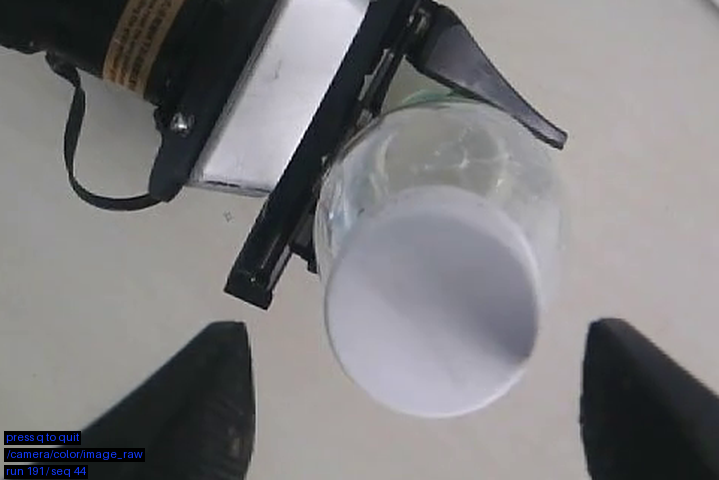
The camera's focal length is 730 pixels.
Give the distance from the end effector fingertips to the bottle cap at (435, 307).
2.0cm
